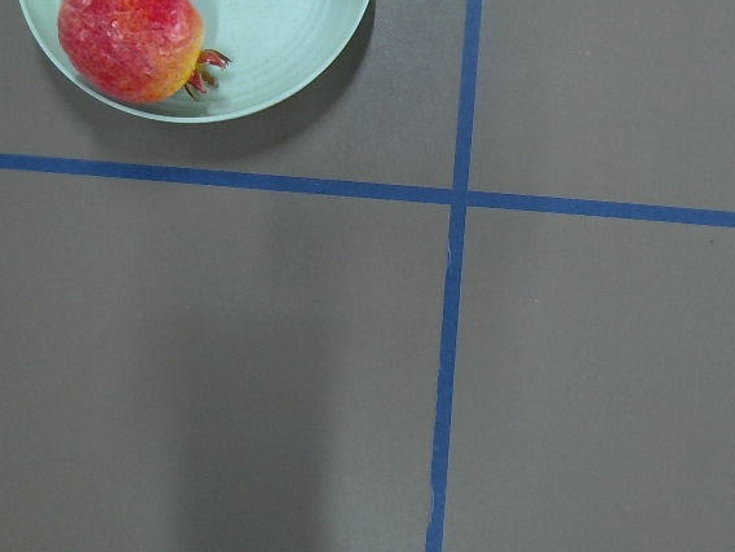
Q1. Can you measure the mint plate near (284, 31) to the pomegranate near (132, 32)? (Unit: cm) A rough figure will do. Number only.
A1. 11

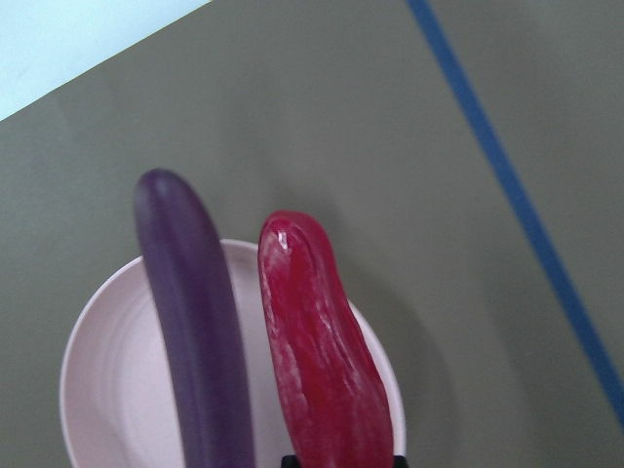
Q2. Can you measure point (536, 306) to point (420, 354)? (Unit: cm) A rough figure will do. Number only.
A2. 7

